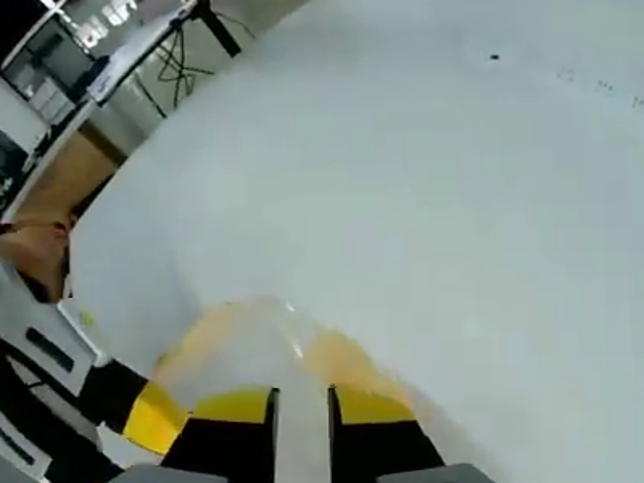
please estimate depth for the spot at <412, 380>
In cm, please.
Answer: 19.2 cm.
Which is the more distant of the spot at <314, 322> and the spot at <448, 41>?
Answer: The spot at <448, 41>.
Which one's further back, the spot at <557, 160> or the spot at <330, 134>?
Answer: The spot at <330, 134>.
What's the camera's distance to the spot at <524, 282>? In cm, please.
Answer: 19.0 cm.
